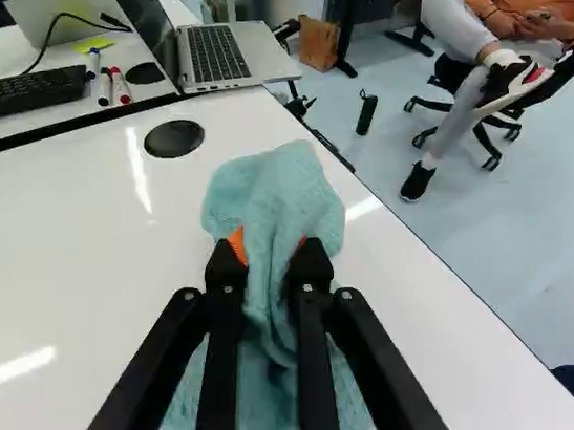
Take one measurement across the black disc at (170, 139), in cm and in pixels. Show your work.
Real size ≈ 8.9 cm
Edges: (144, 139), (203, 139)
Apparent size = 203 − 144 = 59 px
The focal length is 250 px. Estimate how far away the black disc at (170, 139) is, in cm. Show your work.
Depth = focal length × real size ÷ apparent size = 250 × 8.9 ÷ 59 = 37.7 cm
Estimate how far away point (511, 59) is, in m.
0.880
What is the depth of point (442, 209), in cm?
125.5
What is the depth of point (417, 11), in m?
2.608
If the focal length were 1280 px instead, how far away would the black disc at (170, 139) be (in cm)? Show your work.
Depth = focal length × real size ÷ apparent size = 1280 × 8.9 ÷ 59 = 193.1 cm
